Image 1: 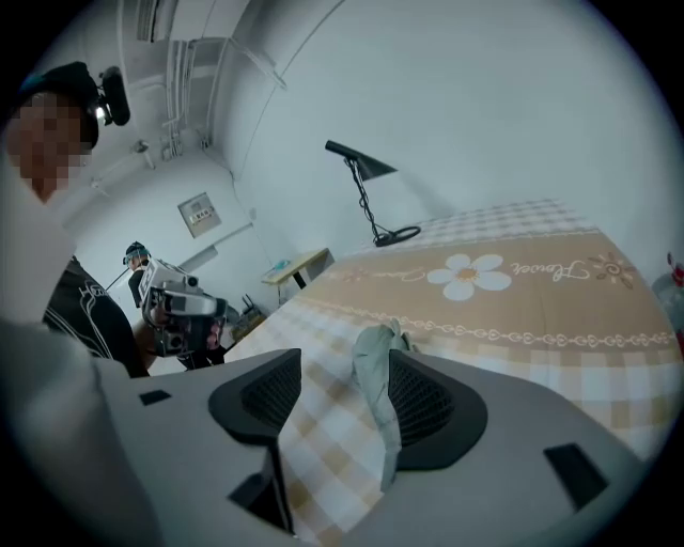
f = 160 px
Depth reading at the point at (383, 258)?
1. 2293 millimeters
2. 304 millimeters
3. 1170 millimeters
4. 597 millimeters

4. 597 millimeters

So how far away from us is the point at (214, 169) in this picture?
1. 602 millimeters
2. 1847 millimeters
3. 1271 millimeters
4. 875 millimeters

2. 1847 millimeters

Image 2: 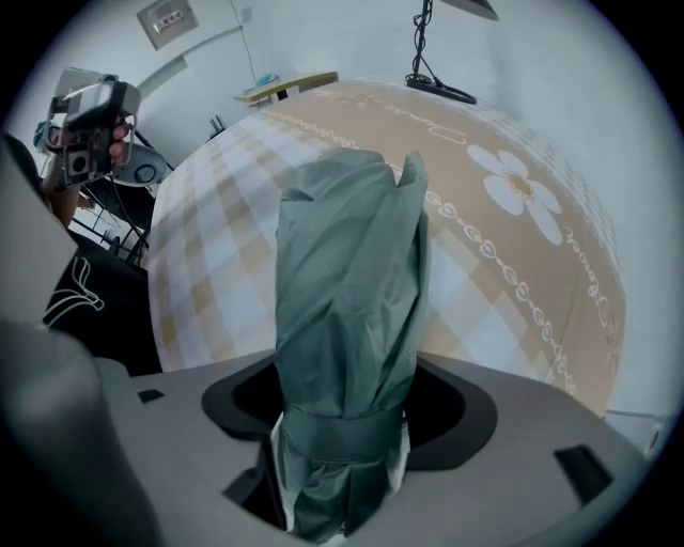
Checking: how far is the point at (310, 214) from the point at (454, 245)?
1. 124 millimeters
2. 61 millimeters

1. 124 millimeters

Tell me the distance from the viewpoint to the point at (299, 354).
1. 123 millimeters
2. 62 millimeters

2. 62 millimeters

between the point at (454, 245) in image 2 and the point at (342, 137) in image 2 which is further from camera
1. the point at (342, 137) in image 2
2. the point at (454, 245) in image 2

1. the point at (342, 137) in image 2

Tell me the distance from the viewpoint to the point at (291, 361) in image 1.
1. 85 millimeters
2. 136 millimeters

1. 85 millimeters

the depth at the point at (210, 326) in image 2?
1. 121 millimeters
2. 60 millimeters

1. 121 millimeters

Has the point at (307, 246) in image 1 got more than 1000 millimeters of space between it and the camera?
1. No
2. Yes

2. Yes

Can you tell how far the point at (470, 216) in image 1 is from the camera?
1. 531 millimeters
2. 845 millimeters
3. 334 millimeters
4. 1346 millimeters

1. 531 millimeters

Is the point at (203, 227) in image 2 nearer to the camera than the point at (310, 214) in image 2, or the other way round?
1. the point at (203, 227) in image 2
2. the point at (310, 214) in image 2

2. the point at (310, 214) in image 2

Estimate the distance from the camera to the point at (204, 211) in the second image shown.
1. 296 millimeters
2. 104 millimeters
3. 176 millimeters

3. 176 millimeters

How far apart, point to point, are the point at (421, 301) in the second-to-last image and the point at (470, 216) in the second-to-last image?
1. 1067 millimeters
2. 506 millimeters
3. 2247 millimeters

2. 506 millimeters

